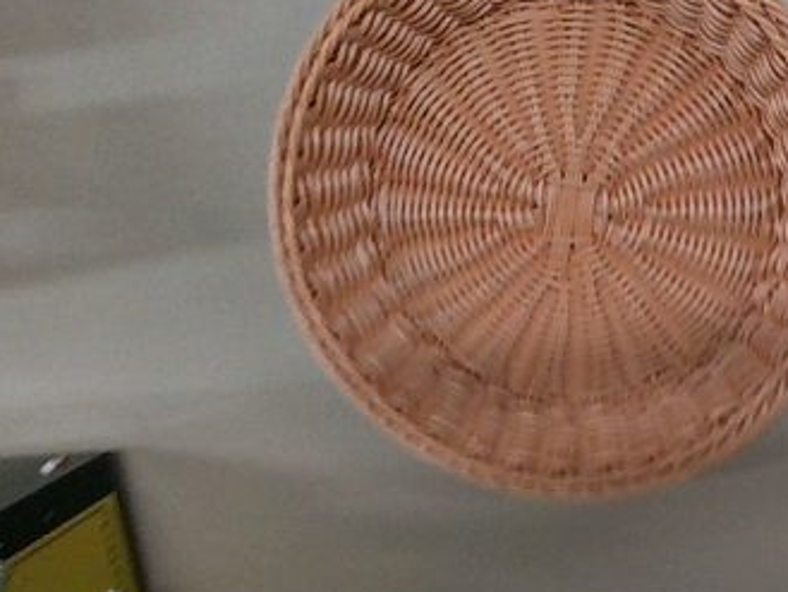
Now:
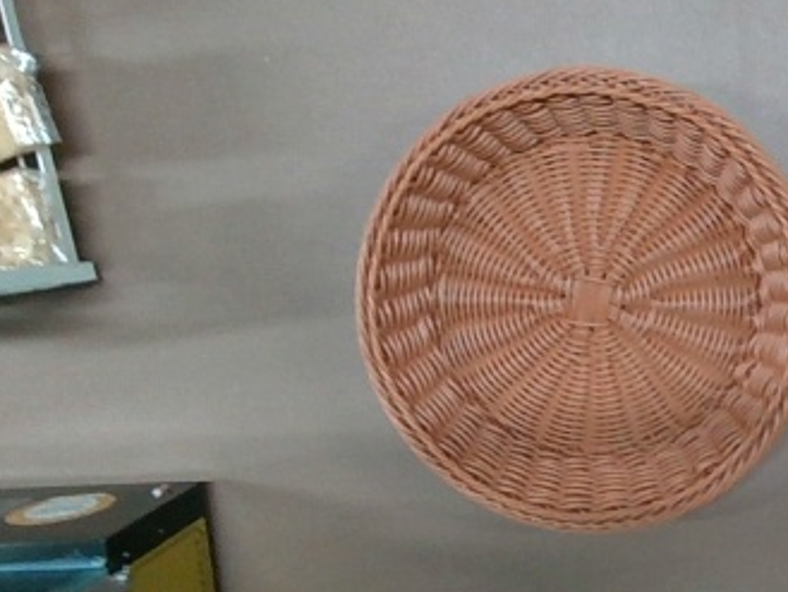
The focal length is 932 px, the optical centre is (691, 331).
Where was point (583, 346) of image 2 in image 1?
[562, 268]
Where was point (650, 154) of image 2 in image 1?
[637, 19]
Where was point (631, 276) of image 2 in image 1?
[618, 178]
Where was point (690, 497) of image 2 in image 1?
[703, 451]
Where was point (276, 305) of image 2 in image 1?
[181, 231]
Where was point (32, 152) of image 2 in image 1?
out of view
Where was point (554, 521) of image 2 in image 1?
[535, 486]
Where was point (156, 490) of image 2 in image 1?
[48, 464]
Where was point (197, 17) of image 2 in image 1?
out of view
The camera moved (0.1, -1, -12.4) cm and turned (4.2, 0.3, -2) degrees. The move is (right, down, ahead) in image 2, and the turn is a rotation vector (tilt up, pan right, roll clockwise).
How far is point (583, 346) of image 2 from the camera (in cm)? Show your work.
In image 1: (562, 268)
Lens distortion: small
Corrected for the turn = (562, 268) rotated by (-4.2, -0.3, 2) degrees = (558, 332)
Disparity in x = 558 − 583 = -25 px
Pixels from centre = 558 − 691 = -133 px
Depth = (focal length × move right − pixels from centre × move ahead) / disparity = (932 × 0.1 − (-133) × (-12.4)) / (-25) = (93.2 − 1649.2) / (-25) = -1556 / (-25) = 62.2 cm
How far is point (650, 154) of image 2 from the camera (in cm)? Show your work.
In image 1: (637, 19)
Lens distortion: small
Corrected for the turn = (637, 19) rotated by (-4.2, -0.3, 2) degrees = (643, 91)
Disparity in y = 91 − 154 = -63 px
Pixels from centre = 91 − 331 = -240 px
Depth = (focal length × move down − pixels from centre × move ahead) / disparity = (932 × (-1) − (-240) × (-12.4)) / (-63) = (-932 − 2976) / (-63) = -3908 / (-63) = 62.0 cm
